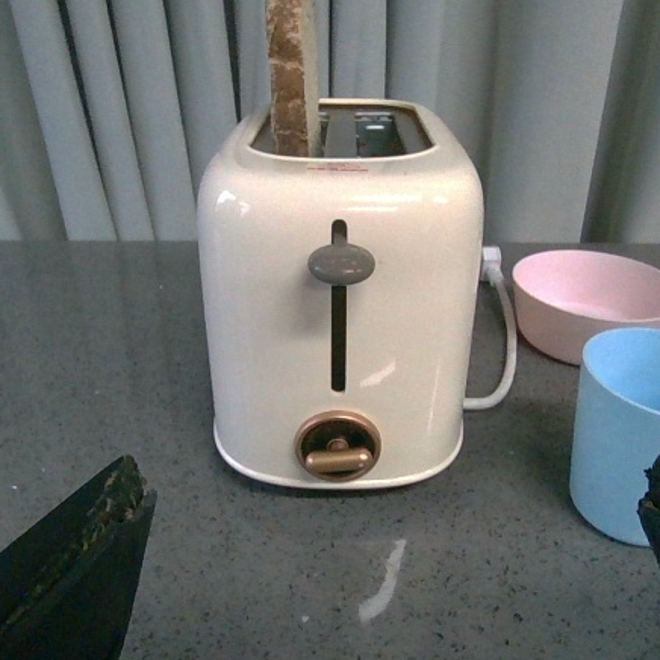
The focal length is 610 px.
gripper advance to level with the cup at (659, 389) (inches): 6.7
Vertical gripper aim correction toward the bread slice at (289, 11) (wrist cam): up
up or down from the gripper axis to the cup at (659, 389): down
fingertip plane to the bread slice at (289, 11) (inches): 9.6
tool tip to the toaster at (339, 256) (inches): 5.0
